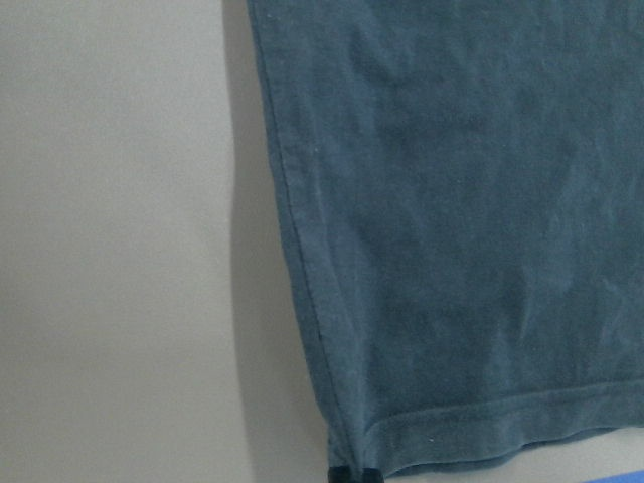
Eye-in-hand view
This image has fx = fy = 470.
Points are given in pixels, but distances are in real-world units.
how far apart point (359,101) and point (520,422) 156 millimeters
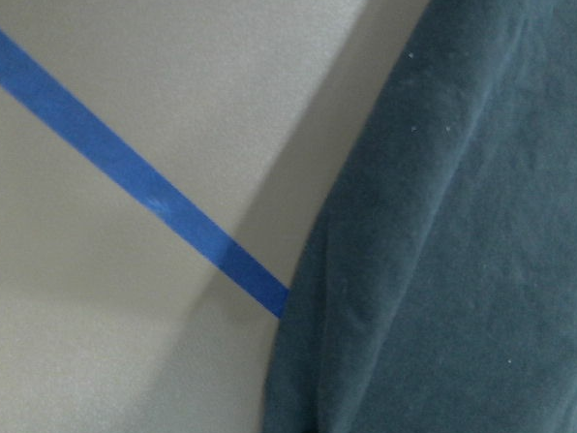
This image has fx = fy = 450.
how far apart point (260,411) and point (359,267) 67 millimeters
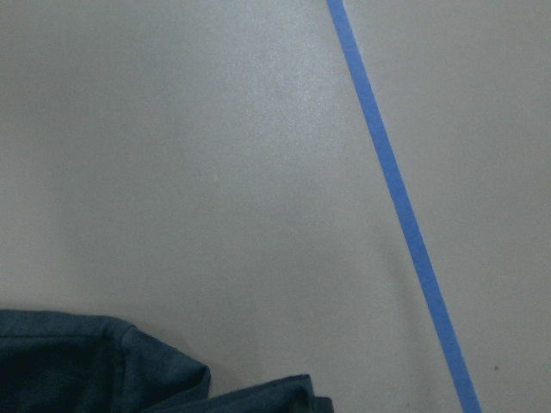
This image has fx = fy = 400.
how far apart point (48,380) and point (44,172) 123 millimeters
